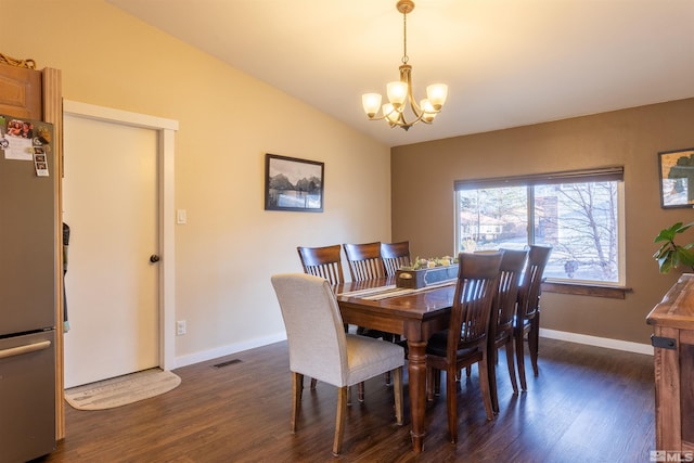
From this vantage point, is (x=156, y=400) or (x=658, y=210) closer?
(x=156, y=400)

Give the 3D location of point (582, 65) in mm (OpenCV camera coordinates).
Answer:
(1787, -1257, 3107)

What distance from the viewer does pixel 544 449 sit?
6.86ft

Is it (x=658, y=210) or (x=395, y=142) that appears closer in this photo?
(x=658, y=210)

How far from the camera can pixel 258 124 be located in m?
3.88

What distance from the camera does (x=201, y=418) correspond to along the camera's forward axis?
2.46 meters

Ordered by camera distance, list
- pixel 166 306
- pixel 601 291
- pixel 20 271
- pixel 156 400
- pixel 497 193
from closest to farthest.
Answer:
pixel 20 271, pixel 156 400, pixel 166 306, pixel 601 291, pixel 497 193

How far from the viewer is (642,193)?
3.62 m

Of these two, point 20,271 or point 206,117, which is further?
point 206,117

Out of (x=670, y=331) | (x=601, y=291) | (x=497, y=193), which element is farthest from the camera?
(x=497, y=193)

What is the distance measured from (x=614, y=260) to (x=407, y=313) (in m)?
2.88

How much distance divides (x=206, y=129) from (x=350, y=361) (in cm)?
241

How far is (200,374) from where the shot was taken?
317 cm

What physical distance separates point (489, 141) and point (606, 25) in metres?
1.91

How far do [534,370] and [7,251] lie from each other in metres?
3.36

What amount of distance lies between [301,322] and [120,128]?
2134mm

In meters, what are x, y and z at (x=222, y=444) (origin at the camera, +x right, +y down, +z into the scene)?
(-0.66, 1.12, 2.17)

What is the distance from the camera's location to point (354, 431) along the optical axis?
7.55 ft

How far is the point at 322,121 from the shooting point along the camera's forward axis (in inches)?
176

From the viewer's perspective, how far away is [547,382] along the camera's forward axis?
9.81 ft

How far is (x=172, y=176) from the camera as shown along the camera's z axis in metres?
3.27

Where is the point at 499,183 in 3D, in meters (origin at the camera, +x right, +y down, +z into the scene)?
(1.65, -0.52, 4.45)

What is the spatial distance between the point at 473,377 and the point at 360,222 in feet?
7.67
